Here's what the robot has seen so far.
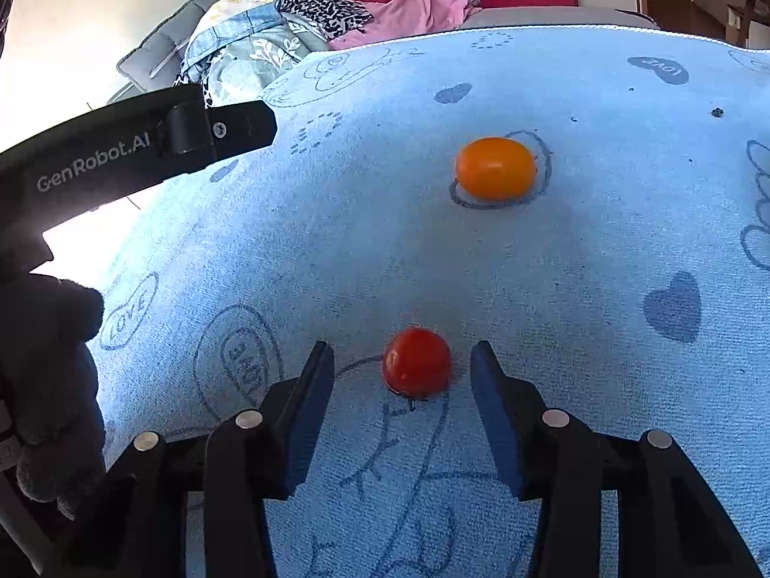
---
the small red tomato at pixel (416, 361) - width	2.7 centimeters.
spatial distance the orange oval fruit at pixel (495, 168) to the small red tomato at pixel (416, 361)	10.7 centimeters.
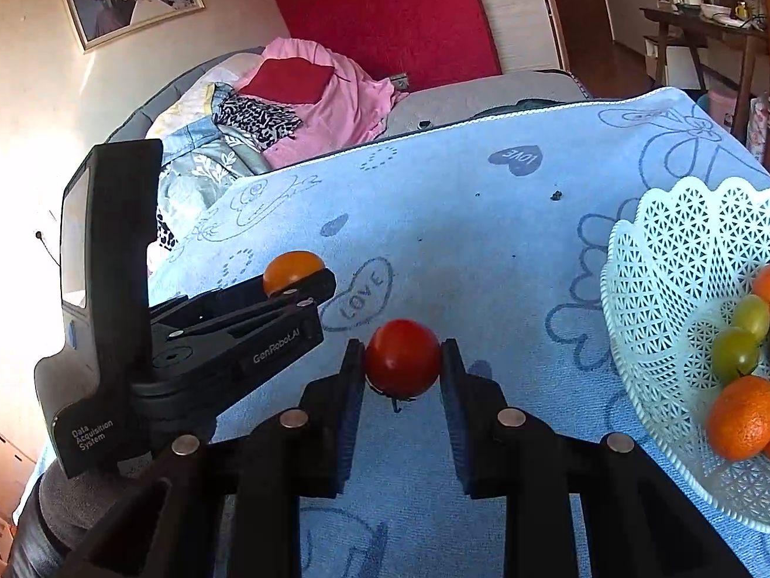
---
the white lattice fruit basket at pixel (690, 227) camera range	17.4 centimeters.
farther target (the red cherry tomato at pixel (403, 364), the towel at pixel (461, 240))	The towel.
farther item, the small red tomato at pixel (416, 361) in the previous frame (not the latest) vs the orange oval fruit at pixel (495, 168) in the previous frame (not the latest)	The orange oval fruit.
